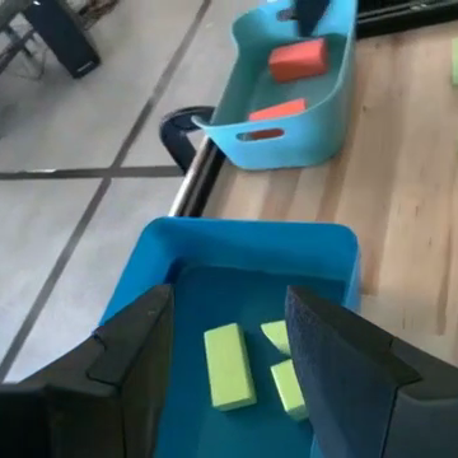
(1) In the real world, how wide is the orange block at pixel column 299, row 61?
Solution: Maybe 4.0 cm.
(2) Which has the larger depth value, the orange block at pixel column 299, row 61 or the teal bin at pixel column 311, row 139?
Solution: The farther one is the orange block.
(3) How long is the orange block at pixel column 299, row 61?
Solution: Around 6.5 cm, longest side.
